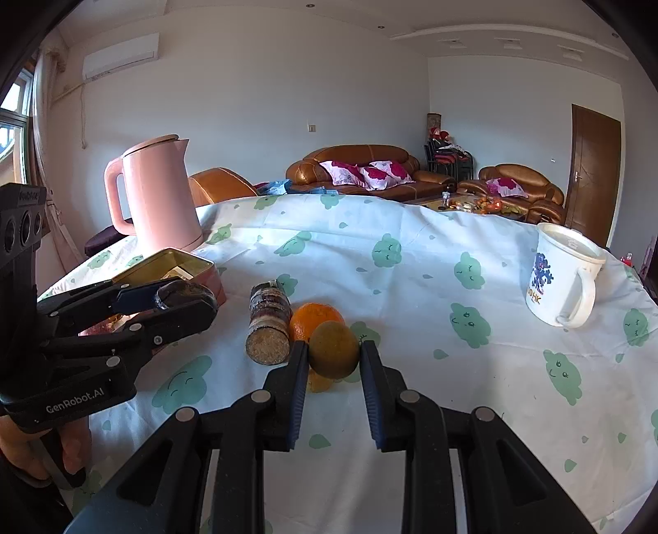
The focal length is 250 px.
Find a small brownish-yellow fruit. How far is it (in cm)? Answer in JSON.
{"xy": [332, 344], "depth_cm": 11.1}
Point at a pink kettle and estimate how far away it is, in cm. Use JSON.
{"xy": [161, 203], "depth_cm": 35.3}
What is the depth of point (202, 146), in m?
1.966
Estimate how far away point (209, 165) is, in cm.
209.7
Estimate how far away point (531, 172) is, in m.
2.422
